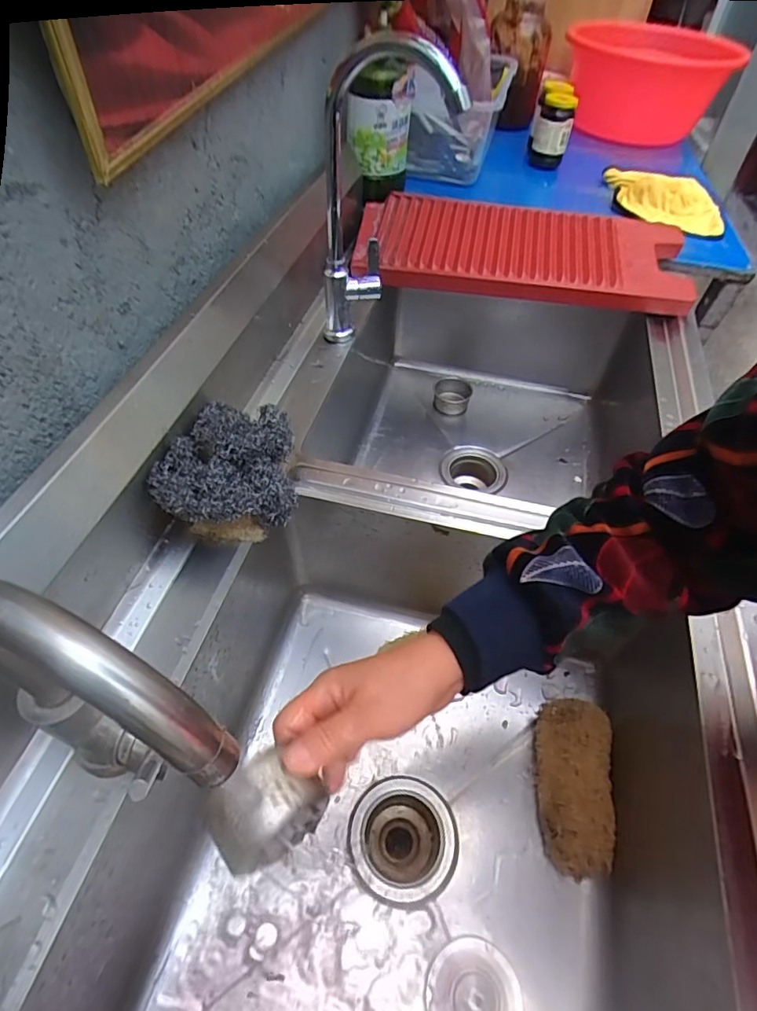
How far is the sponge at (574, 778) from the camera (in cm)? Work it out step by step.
Endpoints: (570, 698), (578, 880)
Physical size ≈ 19.5 cm
Apparent size = √((578 - 570)² + (880 - 698)²) = 182 px
Focal length ≈ 520 px
Depth = focal length × physical size / apparent size = 520 × 19.5 / 182 = 55.7 cm
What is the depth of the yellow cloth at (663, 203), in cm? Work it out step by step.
Endpoints: (602, 179), (722, 217)
Physical size ≈ 24.5 cm
Apparent size = √((722 - 602)² + (217 - 179)²) = 126 px
Depth = focal length × physical size / apparent size = 520 × 24.5 / 126 = 101.1 cm
